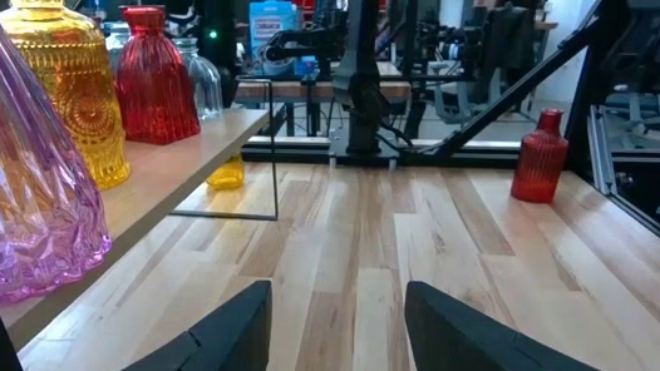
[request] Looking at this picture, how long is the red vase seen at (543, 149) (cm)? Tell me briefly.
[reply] My estimate is 13.0 cm.
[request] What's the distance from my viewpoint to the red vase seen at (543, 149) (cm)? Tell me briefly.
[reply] About 55.6 cm.
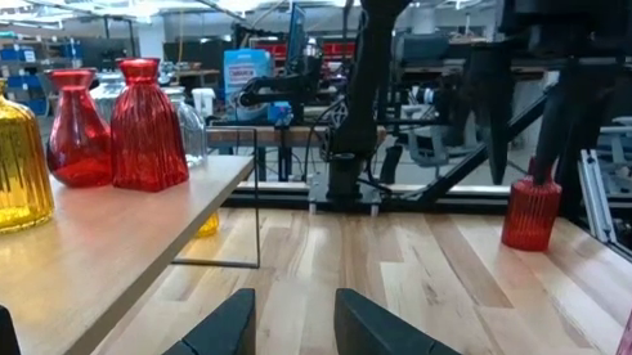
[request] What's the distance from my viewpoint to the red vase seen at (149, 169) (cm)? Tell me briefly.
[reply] About 36.2 cm.
